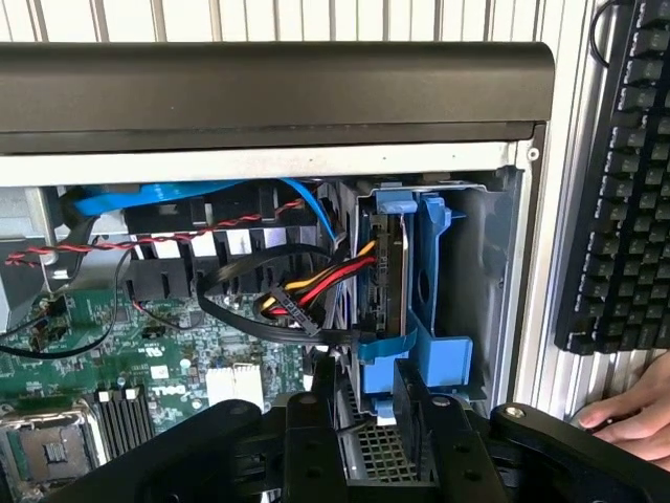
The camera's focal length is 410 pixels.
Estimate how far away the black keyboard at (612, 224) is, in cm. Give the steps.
Actual span ~ 24.9 cm
Edge pixels: (612, 55), (612, 352)
Apparent span = 352 - 55 = 297 px
Distance = focal length * actual span / apparent span = 410 * 24.9 / 297 = 34.4 cm
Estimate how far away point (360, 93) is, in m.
0.15
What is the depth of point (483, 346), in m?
0.21
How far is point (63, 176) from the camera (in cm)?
14.8
